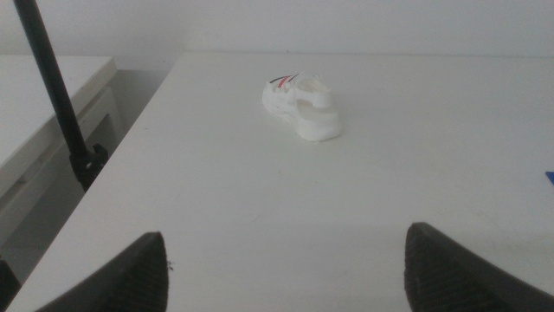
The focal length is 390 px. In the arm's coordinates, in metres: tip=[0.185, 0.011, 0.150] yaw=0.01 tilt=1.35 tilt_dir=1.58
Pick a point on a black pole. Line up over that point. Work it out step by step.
Black pole: pixel (56, 95)
Where the gripper would land: below the image
Offset right in the image ~ -0.241 m
Offset up in the image ~ 0.311 m
Image right, in the arm's axes = (cos(yaw), sin(yaw)) = (cos(0.01), sin(0.01)) = (1.000, 0.010)
Image up, in the arm's axes = (-sin(yaw), cos(yaw)) = (-0.010, 1.000)
Move = offset right * image right + offset up * image up = -0.241 * (1.000, 0.010) + 0.311 * (-0.010, 1.000) = (-0.244, 0.309) m
New position = tip + move = (0.185, 0.011) + (-0.244, 0.309) = (-0.059, 0.320) m
Length of the move = sqrt((-0.244)**2 + 0.309**2) = 0.394 m
Lined up already (within 0.02 m)? 0.394 >= 0.02, so no
